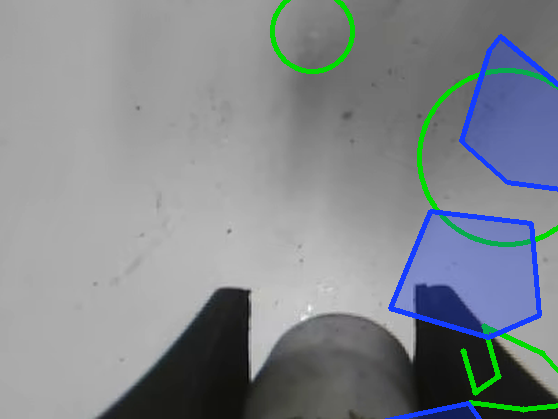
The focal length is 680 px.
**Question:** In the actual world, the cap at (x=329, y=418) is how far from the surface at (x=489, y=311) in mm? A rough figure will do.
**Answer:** 66

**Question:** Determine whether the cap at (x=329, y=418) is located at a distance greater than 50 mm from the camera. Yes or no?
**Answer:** yes

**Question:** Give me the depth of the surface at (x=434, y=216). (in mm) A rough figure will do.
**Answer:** 149

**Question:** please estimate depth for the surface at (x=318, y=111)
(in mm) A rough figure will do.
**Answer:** 145

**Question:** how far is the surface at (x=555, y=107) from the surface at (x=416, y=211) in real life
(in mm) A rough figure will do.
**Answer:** 37

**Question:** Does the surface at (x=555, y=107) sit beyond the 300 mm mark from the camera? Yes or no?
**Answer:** no

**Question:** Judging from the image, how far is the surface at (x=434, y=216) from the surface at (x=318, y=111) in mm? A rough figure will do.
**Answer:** 35

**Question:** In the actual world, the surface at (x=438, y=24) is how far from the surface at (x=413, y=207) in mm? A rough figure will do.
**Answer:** 40

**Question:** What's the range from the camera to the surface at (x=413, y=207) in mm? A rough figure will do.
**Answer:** 149

